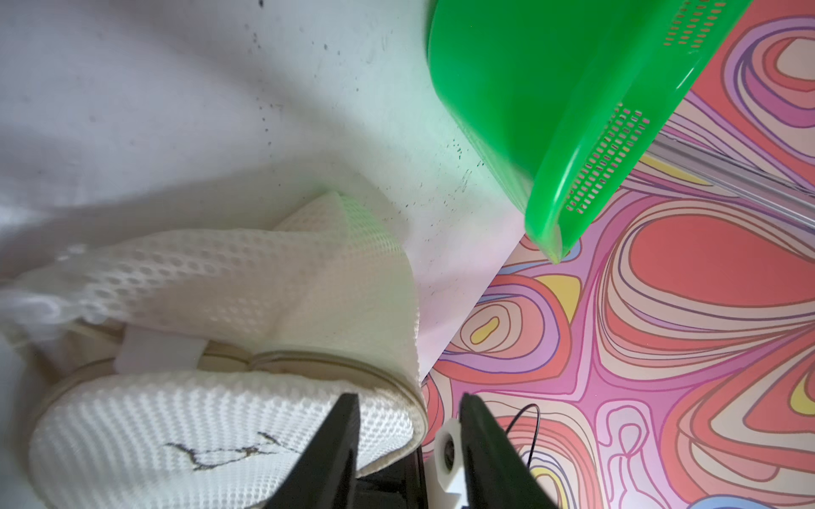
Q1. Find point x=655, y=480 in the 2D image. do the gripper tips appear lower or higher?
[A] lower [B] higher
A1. B

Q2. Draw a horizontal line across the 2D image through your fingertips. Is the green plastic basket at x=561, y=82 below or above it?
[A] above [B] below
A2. A

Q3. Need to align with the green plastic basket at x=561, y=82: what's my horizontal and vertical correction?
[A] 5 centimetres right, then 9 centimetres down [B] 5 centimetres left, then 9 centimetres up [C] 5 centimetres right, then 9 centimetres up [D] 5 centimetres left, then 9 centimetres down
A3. C

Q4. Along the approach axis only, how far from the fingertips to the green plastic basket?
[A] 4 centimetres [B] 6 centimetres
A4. A

